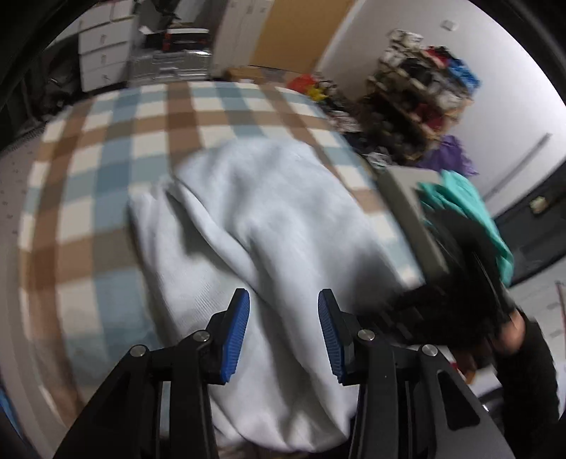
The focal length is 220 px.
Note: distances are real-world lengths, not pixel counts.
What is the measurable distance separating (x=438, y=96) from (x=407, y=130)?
0.345m

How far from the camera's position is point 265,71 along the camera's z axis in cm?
151.6

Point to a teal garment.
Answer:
(470, 208)

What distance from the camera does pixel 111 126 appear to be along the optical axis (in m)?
0.332

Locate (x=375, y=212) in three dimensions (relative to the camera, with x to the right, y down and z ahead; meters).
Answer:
(0.200, -0.062, 0.439)

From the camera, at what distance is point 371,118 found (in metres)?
1.282

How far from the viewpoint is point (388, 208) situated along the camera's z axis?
18.13 inches

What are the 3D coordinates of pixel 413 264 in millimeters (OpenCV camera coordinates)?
(279, 51, 407)

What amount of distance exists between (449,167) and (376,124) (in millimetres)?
603

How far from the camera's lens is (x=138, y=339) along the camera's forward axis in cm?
21.8

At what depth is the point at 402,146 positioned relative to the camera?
1.175 metres

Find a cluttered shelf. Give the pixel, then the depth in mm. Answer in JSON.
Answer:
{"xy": [424, 88], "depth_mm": 855}

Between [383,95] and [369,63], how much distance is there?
45.8 cm

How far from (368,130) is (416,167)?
44.8 centimetres

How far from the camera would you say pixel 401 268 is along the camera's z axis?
0.392 m

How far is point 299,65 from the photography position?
1664mm

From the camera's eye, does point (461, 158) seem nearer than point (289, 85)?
Yes

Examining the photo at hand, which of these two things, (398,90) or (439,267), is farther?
(398,90)

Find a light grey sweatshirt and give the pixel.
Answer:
(276, 211)

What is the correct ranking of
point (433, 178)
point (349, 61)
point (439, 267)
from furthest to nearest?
point (349, 61) → point (433, 178) → point (439, 267)
